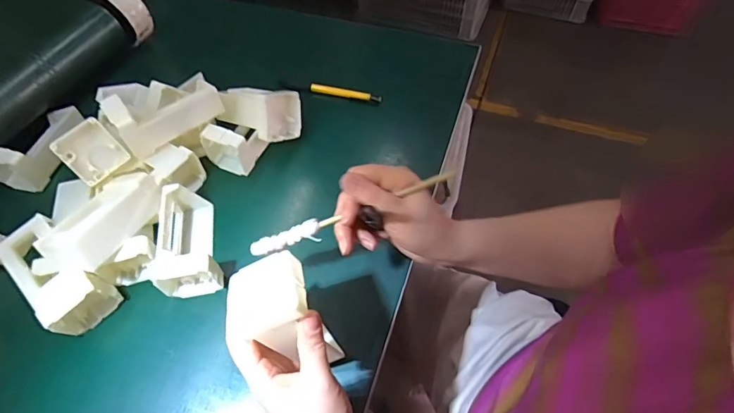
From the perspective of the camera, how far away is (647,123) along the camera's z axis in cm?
209.0

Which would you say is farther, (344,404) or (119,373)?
(119,373)

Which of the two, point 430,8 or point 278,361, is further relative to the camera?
point 430,8

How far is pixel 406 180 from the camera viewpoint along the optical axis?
0.36 metres

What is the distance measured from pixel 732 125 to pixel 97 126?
247.8 centimetres

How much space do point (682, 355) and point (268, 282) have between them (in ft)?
0.85

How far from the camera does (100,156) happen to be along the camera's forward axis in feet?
1.48

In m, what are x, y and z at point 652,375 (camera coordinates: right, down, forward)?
(0.155, 0.092, 0.236)

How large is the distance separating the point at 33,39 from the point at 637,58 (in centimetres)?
215.6

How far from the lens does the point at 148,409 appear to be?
0.39 metres

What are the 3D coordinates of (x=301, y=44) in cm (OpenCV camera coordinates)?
(-10.2, -25.1, 67.1)

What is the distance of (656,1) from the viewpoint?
66.31 inches

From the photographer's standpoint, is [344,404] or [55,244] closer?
[344,404]

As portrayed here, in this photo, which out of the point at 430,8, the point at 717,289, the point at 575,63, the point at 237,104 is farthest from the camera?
the point at 575,63

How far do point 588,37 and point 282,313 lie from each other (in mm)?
2036

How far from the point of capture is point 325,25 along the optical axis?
64.1 cm

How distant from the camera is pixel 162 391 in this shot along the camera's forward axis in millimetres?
397

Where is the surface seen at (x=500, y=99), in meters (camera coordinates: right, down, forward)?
(0.478, -0.384, 1.553)

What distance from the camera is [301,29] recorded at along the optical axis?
0.66 meters

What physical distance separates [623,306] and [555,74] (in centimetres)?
203.1

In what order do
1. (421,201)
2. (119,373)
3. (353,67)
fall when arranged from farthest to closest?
(353,67), (119,373), (421,201)

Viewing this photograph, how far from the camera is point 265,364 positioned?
0.33 m

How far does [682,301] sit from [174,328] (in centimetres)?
41.4
